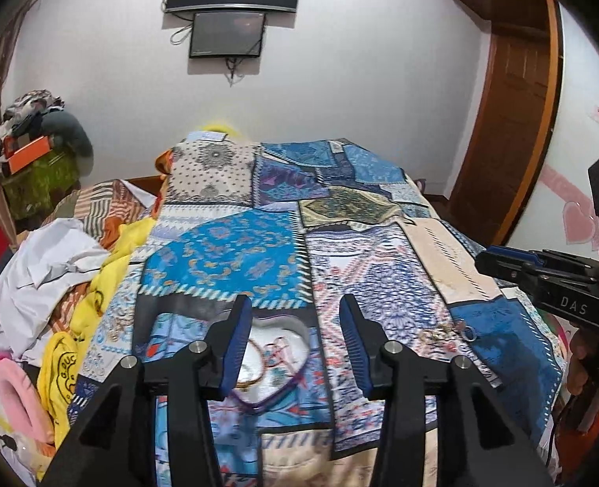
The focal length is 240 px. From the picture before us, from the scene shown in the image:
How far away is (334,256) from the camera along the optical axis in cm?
35.6

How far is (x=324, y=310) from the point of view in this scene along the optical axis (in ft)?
0.930

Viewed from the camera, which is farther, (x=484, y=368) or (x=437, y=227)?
(x=437, y=227)

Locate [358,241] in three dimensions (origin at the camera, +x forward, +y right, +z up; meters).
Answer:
(0.380, 0.095, 0.002)

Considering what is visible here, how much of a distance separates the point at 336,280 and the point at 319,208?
214mm

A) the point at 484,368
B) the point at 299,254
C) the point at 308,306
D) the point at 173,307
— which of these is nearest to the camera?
the point at 484,368

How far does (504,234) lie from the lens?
973 mm

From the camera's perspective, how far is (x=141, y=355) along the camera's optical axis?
20.3 cm

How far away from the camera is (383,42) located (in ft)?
3.593

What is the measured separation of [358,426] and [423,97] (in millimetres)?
1981

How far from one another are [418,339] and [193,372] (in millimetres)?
225

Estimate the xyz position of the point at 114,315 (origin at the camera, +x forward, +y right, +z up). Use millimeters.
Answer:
(226, -229, -91)

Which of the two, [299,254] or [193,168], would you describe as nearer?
[299,254]

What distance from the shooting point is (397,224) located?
393mm

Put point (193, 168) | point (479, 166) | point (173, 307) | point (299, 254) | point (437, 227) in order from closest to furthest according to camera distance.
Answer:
point (173, 307), point (299, 254), point (437, 227), point (193, 168), point (479, 166)

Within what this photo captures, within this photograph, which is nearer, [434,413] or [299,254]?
[434,413]

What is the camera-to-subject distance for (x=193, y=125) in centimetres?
120.9

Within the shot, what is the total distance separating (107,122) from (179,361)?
5.412ft

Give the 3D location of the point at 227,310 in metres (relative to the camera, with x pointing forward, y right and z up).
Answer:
(0.251, -0.079, -0.074)

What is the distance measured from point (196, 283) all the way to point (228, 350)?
8.38 inches

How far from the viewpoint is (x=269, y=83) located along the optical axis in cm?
117.4

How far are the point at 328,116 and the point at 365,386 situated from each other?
1590mm

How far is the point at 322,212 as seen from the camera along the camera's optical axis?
0.490 m
